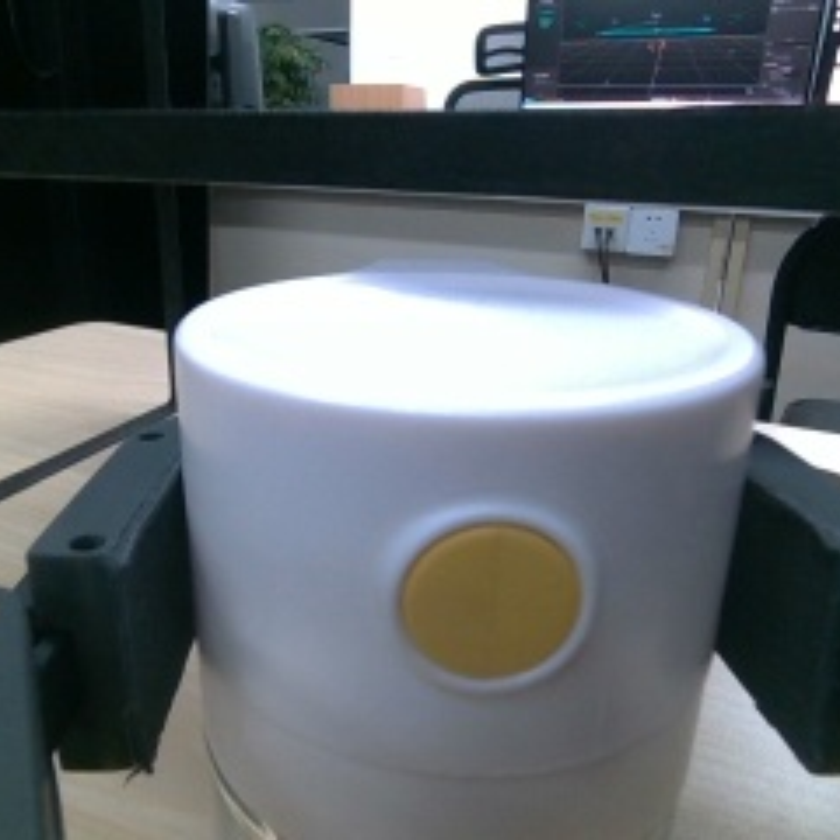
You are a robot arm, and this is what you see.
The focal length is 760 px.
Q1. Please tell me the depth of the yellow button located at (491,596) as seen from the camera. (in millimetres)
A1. 64 mm

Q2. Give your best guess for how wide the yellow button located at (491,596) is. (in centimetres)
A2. 1.5 cm

